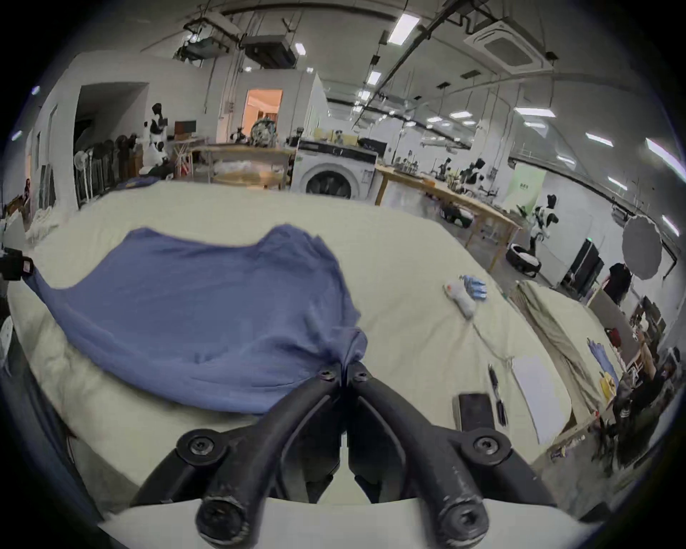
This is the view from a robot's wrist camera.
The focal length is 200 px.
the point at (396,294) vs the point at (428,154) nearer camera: The point at (396,294).
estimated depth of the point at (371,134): 6.51 meters.
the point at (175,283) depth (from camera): 0.33 meters.
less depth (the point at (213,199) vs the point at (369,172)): The point at (213,199).
